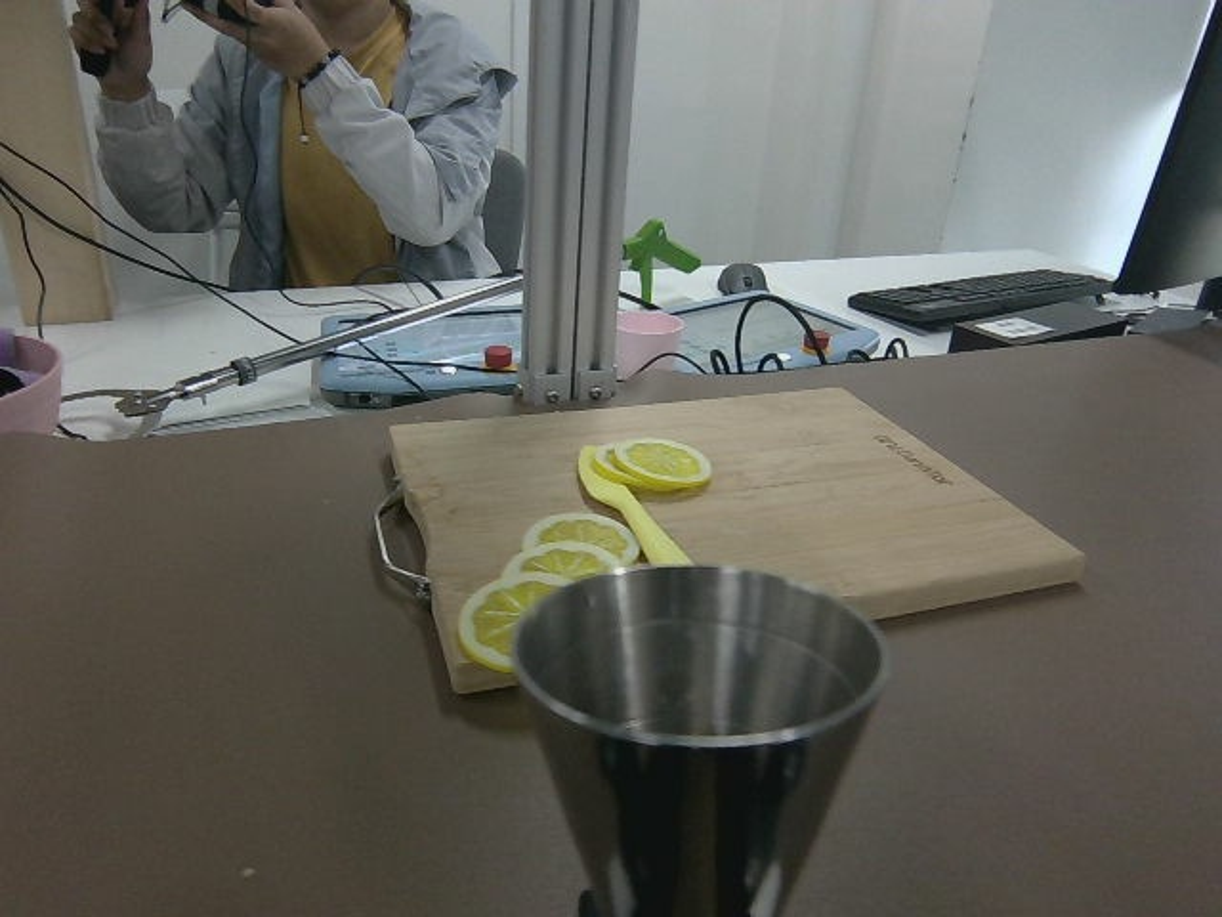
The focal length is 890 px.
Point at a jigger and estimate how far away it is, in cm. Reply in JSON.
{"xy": [701, 698], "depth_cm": 13.3}
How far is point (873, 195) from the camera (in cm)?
251.6
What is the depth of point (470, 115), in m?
1.210
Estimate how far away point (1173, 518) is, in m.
0.536
